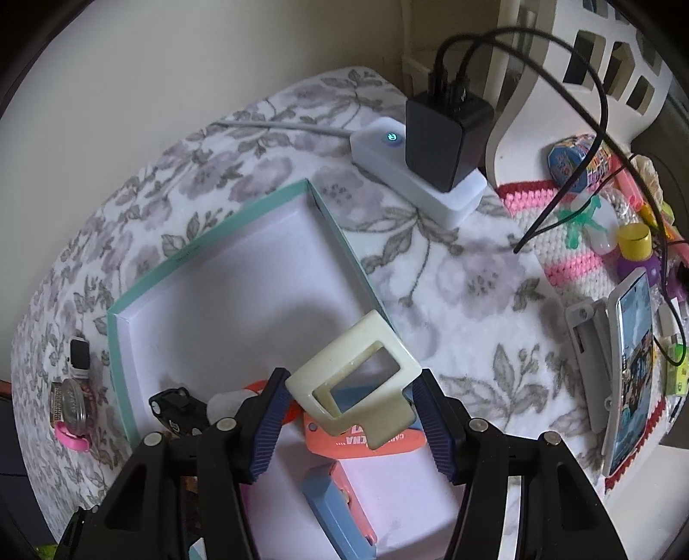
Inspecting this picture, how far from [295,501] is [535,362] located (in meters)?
0.199

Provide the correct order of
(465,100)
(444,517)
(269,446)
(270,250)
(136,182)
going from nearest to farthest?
1. (269,446)
2. (465,100)
3. (444,517)
4. (270,250)
5. (136,182)

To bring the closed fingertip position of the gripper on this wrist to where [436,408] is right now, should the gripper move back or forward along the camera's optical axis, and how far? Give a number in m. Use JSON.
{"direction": "back", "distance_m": 0.047}

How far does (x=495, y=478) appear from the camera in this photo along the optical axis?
0.049m

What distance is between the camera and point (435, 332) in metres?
0.172

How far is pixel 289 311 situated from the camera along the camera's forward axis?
0.185m

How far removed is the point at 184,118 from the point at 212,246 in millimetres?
272

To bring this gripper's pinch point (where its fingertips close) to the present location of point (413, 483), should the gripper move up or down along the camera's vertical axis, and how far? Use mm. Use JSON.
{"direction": "down", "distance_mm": 82}

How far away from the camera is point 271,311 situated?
18.7 cm

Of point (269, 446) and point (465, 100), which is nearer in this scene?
point (269, 446)

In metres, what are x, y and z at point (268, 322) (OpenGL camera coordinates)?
(-0.058, -0.013, -0.185)

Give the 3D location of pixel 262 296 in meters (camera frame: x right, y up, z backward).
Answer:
(-0.065, 0.005, -0.191)

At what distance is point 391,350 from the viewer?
104 mm

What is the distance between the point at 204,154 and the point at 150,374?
0.859 feet

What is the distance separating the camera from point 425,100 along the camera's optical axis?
0.113m

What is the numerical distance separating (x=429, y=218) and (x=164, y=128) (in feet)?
1.307

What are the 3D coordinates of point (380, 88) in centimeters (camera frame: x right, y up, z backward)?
(4.1, 27.8, -25.8)

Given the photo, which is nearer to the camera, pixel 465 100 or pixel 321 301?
pixel 465 100

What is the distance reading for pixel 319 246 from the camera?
197 mm

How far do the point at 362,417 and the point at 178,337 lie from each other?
6.87 inches

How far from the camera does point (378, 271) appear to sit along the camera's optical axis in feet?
0.619

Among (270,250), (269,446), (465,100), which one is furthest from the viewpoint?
(270,250)

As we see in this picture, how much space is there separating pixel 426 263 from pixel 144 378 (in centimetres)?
26.5

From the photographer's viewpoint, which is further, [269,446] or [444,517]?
[444,517]

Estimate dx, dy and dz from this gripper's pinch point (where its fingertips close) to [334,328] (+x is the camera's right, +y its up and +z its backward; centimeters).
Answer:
(-1.1, 1.9, -4.9)

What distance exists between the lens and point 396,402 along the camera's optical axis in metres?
0.103

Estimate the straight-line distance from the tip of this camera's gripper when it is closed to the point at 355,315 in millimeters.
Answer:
58
